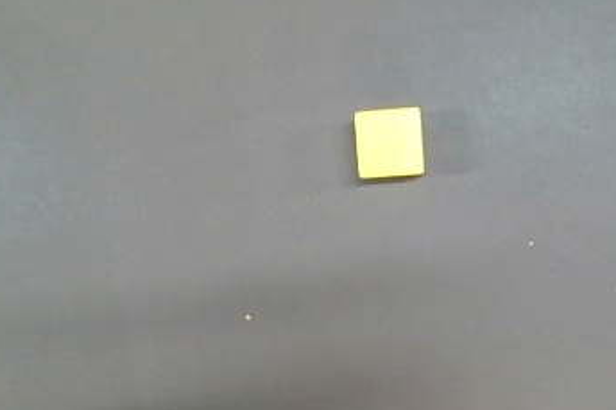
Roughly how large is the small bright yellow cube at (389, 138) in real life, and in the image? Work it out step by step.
Physical size ≈ 4.9 cm
Endpoints: (387, 110), (392, 177)
Apparent size = √((392 − 387)² + (177 − 110)²) = 67 px
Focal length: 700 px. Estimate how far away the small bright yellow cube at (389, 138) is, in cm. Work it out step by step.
Depth = focal length × physical size / apparent size = 700 × 4.9 / 67 = 51.2 cm
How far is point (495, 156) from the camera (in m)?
0.562
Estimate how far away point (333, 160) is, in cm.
56.8
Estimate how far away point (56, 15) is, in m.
0.556
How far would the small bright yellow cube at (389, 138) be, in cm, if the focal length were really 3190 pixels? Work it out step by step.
Depth = focal length × physical size / apparent size = 3190 × 4.9 / 67 = 233.3 cm
